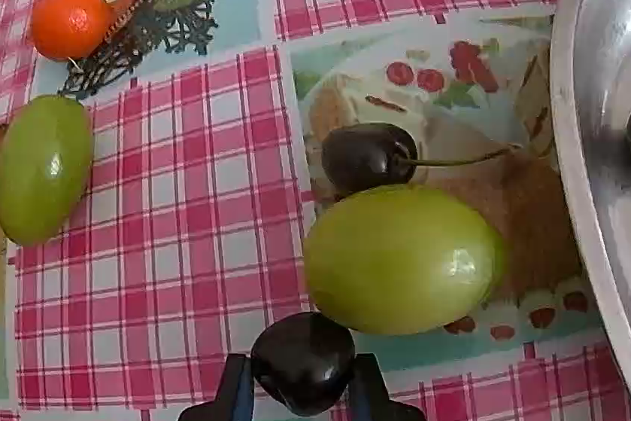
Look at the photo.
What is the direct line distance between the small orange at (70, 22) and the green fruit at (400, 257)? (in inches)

Straight line: 6.4 inches.

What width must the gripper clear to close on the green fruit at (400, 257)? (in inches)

I'd say 1.9 inches.

